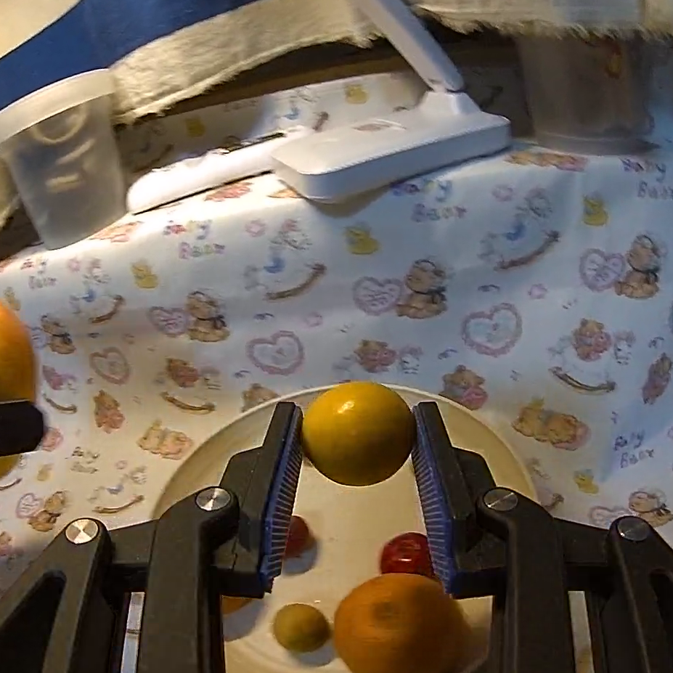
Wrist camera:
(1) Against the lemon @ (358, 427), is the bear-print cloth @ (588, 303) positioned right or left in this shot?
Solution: right
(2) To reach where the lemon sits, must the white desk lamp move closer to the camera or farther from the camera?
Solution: closer
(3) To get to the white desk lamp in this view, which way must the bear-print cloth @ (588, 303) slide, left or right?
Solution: left
